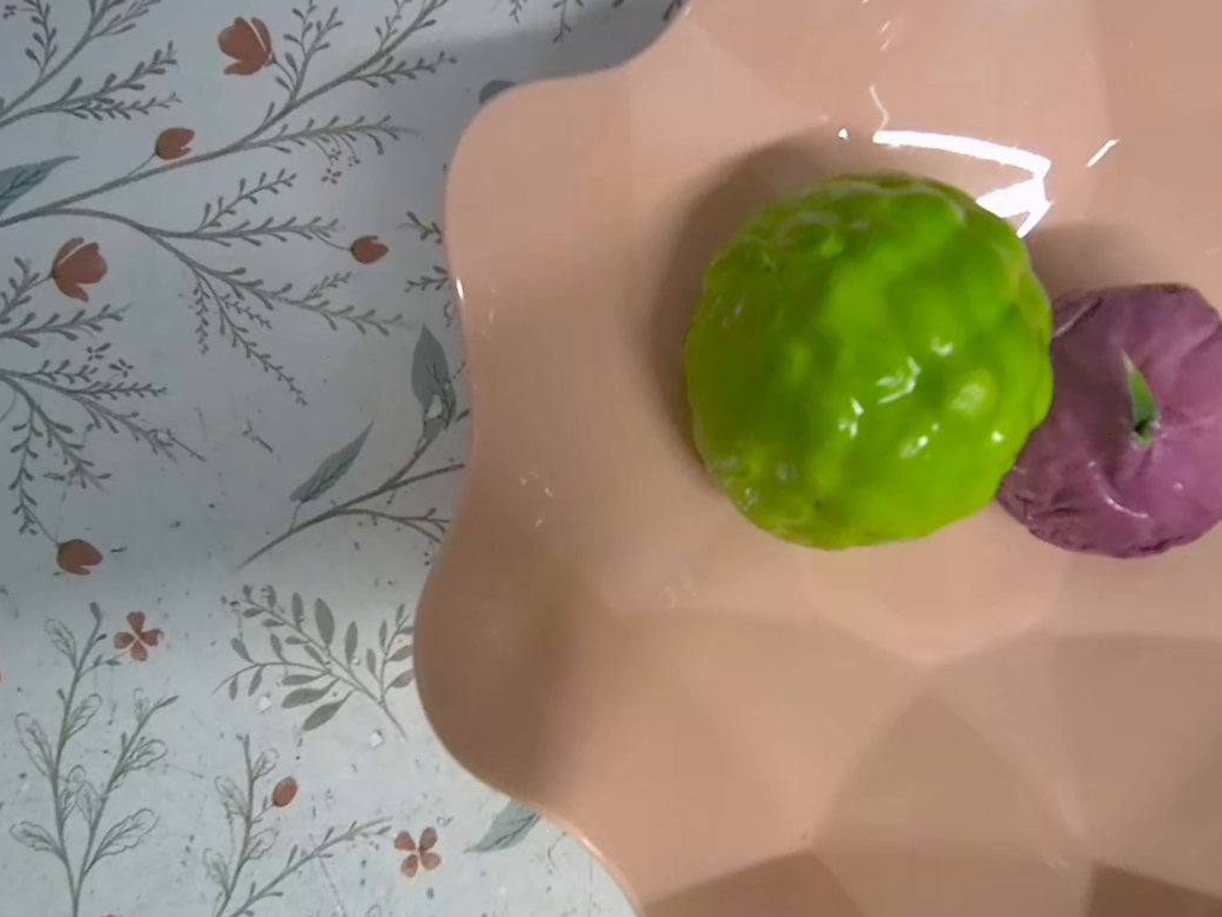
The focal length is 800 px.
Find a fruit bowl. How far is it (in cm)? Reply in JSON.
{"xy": [883, 763], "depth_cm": 19.8}
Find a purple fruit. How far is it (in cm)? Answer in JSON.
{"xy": [1129, 476], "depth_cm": 16.6}
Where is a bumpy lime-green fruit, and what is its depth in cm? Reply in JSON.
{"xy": [868, 378], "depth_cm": 14.6}
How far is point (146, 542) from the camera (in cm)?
21.7
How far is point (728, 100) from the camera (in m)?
0.18
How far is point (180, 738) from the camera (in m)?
0.21
